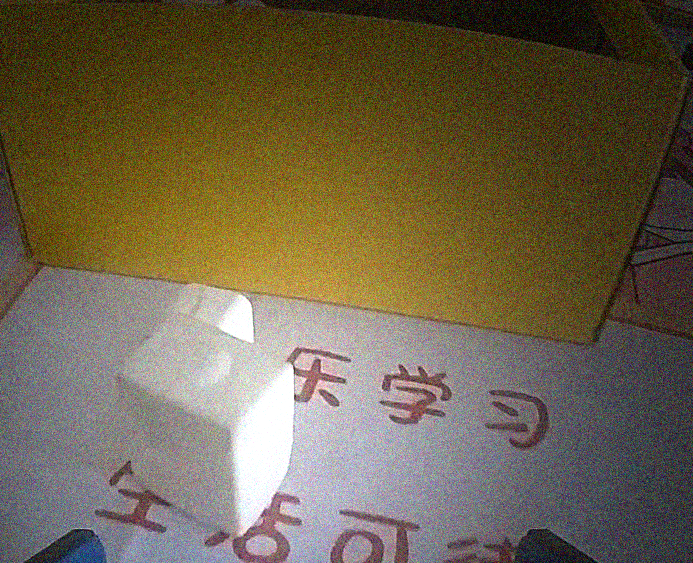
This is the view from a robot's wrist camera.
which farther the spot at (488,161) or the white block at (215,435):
The spot at (488,161).
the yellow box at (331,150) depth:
23.4cm.
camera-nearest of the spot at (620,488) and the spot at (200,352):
The spot at (200,352).
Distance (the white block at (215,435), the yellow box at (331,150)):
10.4cm.
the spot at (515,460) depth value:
23.2cm.
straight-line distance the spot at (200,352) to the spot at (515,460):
11.3cm.
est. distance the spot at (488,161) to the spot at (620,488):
11.8cm.
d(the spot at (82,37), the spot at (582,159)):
16.6cm.
